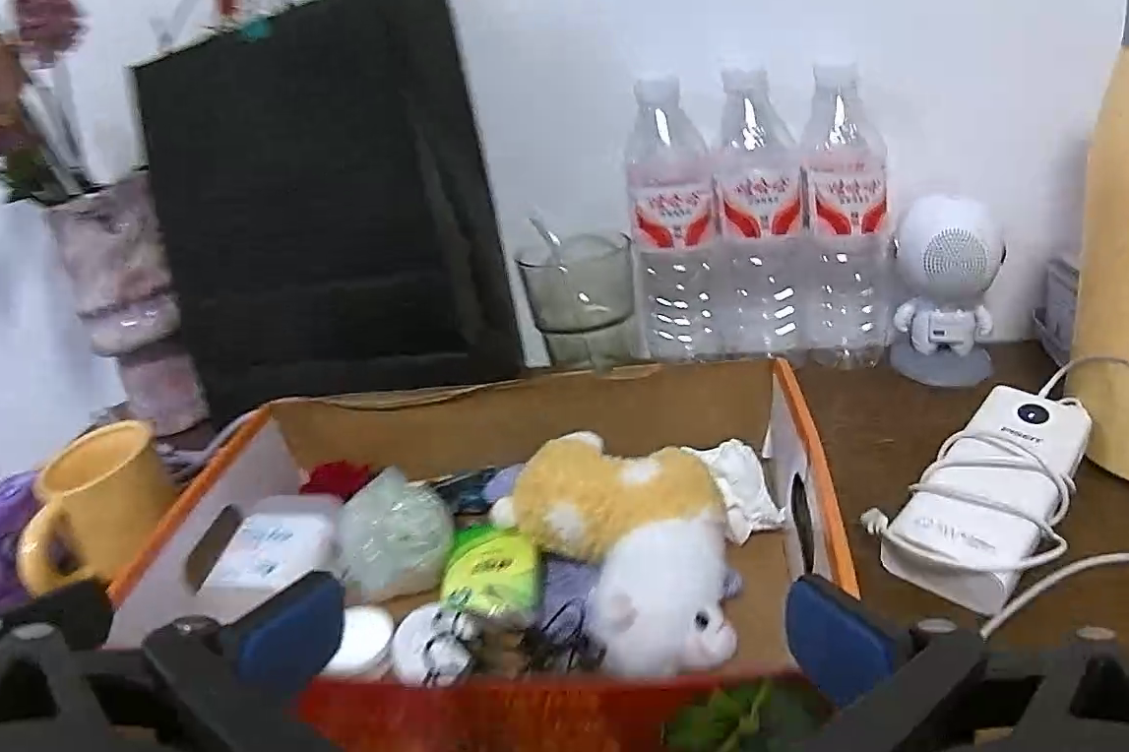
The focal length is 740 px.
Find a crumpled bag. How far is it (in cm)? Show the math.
Location: (395, 532)
Endpoints: (395, 467), (398, 598)
Apparent size = √((398 − 395)² + (598 − 467)²) = 131 px
Physical size ≈ 6.9 cm
Distance = focal length × physical size / apparent size = 740 × 6.9 / 131 = 39.0 cm
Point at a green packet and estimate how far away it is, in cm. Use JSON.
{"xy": [493, 566], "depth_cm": 35.7}
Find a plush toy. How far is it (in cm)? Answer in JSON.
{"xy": [616, 487], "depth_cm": 33.8}
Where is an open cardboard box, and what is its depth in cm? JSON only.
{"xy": [813, 487], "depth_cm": 30.8}
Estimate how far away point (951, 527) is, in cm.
31.2
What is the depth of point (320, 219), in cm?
48.1
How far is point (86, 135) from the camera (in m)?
0.59
